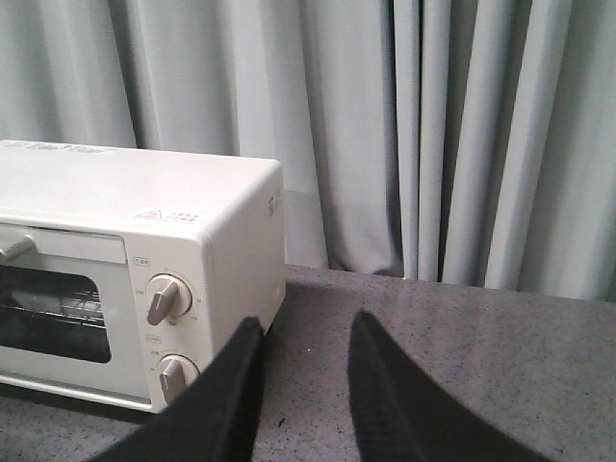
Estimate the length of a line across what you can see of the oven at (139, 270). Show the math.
Physical size ≈ 26.7 cm
Edges: (130, 407), (147, 150)
Size in pixels = √((147 - 130)² + (407 - 150)²) = 258 px
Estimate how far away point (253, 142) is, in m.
0.670
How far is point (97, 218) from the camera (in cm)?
36.3
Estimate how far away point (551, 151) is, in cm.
62.0
